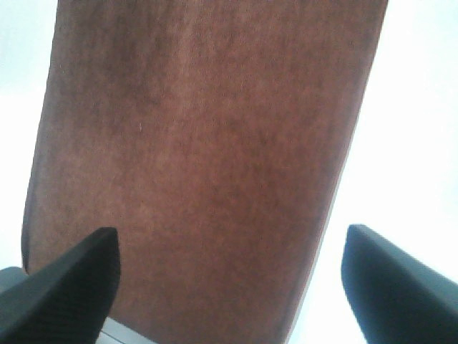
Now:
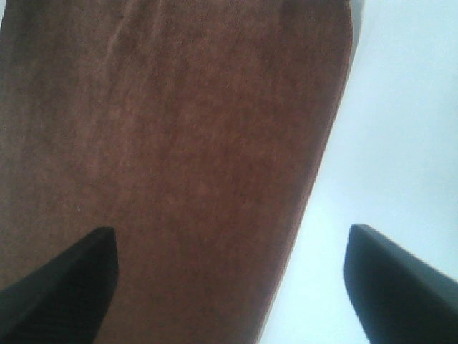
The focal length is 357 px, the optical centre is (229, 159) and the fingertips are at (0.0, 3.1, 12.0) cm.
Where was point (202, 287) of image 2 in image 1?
[266, 181]
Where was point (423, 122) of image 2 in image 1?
out of view
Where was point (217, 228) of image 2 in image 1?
[278, 121]
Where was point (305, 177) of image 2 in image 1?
[365, 51]
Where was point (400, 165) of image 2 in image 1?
out of view
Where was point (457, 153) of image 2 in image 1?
out of view
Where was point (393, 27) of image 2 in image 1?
out of view
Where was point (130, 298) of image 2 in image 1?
[193, 208]
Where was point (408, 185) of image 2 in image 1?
out of view
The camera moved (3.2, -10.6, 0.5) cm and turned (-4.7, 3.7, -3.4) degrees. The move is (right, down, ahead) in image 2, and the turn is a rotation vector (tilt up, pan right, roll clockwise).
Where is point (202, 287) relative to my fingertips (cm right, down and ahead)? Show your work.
Match in image 1: (266, 181)
Lens distortion: small
With the camera's turn undone = (266, 181) rotated by (4.7, -3.7, 3.4) degrees = (242, 153)
Parallax in y = 153 − 287 = -134 px
Pixels from centre = 153 − 159 = -6 px
Depth = (focal length × move down − pixels from centre × move ahead) / parallax = (357 × (-10.6) − (-6) × 0.5) / (-134) = (-3784.2 − (-3)) / (-134) = -3781.2 / (-134) = 28.2 cm
Right of the camera = (x − centre x) × depth / focal length = (202 − 229) × 28.2 / 357 = -2.1 cm
Down from the camera = (y − centre y) × depth / focal length = (287 − 159) × 28.2 / 357 = 10.1 cm
From the fingertips = (right, down, depth) − fingertips = (-2.1, 10.1, 28.2) − (0.0, 3.1, 12.0) = (-2.1, 7.0, 16.2) cm
Is that point where the fingertips would close? no
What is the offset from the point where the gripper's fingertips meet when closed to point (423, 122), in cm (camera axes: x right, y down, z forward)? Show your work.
Match in image 1: out of view, so can't triangulate
Depth ≈ 23.0 cm
Right of the camera = (x − centre x) × depth / focal length = (423 − 229) × 23.0 / 357 = 12.5 cm
Down from the camera = (y − centre y) × depth / focal length = (122 − 159) × 23.0 / 357 = -2.4 cm
From the fingertips = (right, down, depth) − fingertips = (12.5, -2.4, 23.0) − (0.0, 3.1, 12.0) = (12.5, -5.5, 11.0) cm
Is that point where the fingertips would close? no
